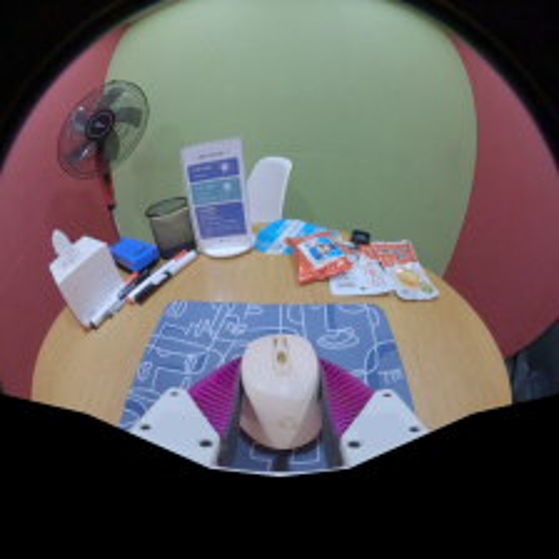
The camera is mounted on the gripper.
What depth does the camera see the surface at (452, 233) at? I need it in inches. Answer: 44.1
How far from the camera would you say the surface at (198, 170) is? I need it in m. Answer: 0.302
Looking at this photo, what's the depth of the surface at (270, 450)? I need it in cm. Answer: 14.4
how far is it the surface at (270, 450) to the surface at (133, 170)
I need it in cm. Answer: 143.7
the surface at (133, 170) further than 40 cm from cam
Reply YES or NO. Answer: YES
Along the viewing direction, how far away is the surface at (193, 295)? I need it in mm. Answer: 304
